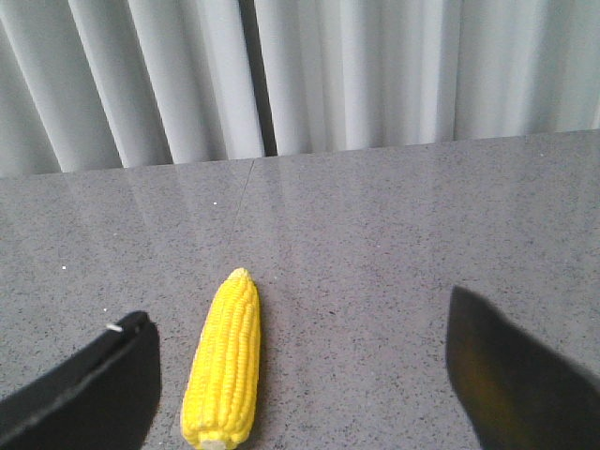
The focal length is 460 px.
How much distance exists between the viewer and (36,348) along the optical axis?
0.436m

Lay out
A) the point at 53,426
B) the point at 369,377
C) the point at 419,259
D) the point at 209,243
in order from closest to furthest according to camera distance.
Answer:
the point at 53,426
the point at 369,377
the point at 419,259
the point at 209,243

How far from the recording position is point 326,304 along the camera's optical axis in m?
0.446

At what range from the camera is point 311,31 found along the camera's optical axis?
0.669 m

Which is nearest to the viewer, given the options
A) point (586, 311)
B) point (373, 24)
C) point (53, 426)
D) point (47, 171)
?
point (53, 426)

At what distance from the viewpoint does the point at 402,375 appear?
14.54 inches

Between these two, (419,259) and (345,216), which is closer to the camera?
(419,259)

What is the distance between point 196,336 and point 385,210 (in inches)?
10.88

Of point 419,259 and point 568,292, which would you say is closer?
point 568,292

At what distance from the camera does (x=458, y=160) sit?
664mm

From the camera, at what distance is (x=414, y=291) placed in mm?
448

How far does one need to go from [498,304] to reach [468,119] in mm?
394

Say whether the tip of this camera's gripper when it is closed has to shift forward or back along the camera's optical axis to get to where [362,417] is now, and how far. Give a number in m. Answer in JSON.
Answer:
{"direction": "forward", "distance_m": 0.226}

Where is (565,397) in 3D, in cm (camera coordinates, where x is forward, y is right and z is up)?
(7.2, 4.2, -2.8)

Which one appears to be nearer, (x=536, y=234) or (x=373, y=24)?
(x=536, y=234)

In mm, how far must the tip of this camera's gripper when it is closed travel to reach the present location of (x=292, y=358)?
294

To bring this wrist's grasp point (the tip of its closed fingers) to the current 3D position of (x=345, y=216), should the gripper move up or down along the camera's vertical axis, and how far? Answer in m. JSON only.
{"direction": "up", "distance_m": 0.030}

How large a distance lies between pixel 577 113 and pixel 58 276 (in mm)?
749

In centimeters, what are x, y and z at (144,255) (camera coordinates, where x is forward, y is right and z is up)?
(55.2, -18.1, -4.9)

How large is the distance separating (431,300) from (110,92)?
1.842ft

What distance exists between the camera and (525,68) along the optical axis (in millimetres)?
660

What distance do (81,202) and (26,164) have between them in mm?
198

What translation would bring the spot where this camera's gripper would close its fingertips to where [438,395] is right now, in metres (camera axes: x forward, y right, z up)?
(0.235, 0.104, -0.105)

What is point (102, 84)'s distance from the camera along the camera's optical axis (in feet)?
2.293

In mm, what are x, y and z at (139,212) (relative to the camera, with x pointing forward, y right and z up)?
(641, -219, 3)

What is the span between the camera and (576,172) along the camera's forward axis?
60.0 cm

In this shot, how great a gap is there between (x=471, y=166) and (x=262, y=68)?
0.336m
